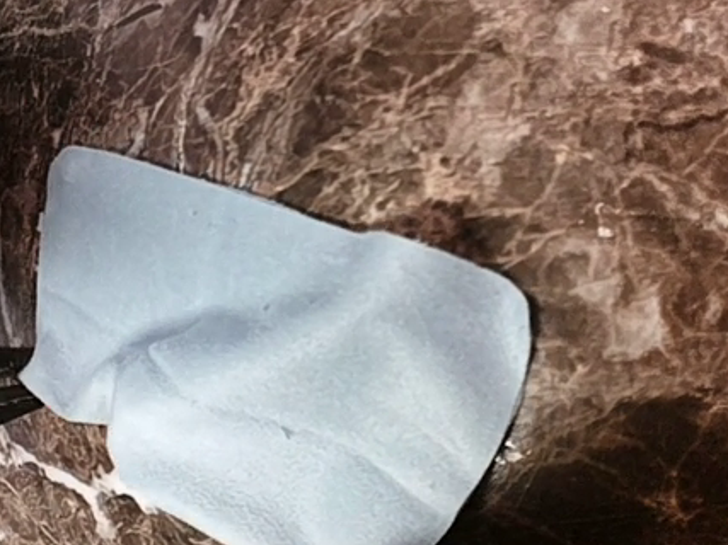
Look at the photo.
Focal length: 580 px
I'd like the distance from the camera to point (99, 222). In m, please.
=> about 0.128 m
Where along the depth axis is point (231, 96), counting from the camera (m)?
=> about 0.107 m
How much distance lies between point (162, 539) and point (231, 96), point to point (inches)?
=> about 4.2 in
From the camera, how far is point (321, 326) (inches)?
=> about 3.7 in
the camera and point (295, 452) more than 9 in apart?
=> no
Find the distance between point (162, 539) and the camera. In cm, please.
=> about 13.2 cm
